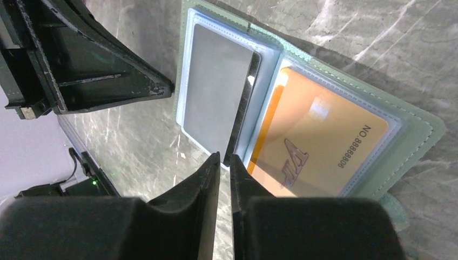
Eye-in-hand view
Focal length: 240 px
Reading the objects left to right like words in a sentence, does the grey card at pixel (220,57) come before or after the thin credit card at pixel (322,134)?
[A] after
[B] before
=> B
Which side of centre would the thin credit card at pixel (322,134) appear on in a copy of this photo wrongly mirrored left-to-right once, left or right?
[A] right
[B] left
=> B
